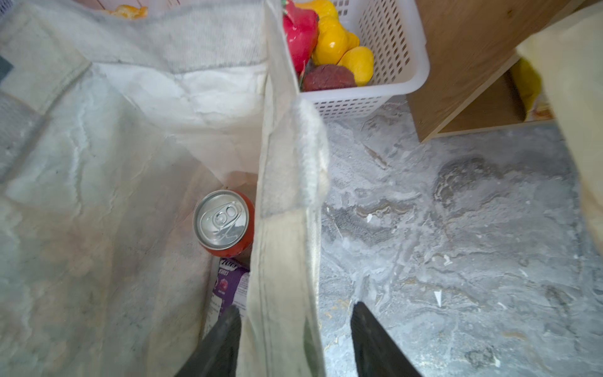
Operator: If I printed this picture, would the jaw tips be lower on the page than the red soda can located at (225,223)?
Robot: yes
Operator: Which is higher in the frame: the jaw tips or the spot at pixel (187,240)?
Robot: the spot at pixel (187,240)
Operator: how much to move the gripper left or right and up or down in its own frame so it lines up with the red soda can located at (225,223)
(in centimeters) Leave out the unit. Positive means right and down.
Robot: -6.1, 2.0
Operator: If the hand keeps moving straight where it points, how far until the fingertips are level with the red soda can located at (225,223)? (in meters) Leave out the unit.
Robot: 0.100
